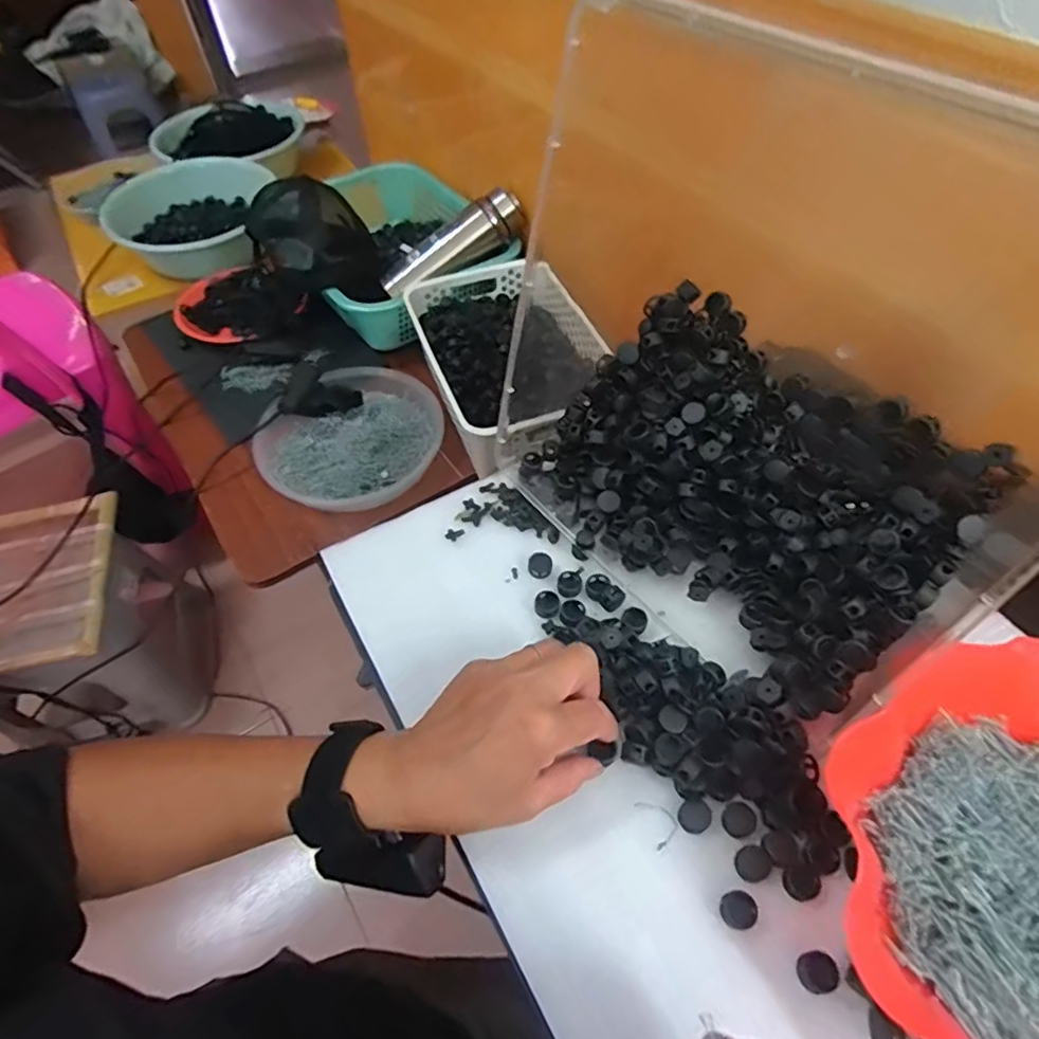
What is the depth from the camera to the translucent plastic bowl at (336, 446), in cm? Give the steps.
Opposite edges: (252, 439), (443, 439)
Real size across the view ≈ 24.7 cm
Apparent size = 443 − 252 = 191 px
Focal length ≈ 630 px
Distance from the camera = focal length × real size ÷ apparent size = 630 × 24.7 ÷ 191 = 81.5 cm
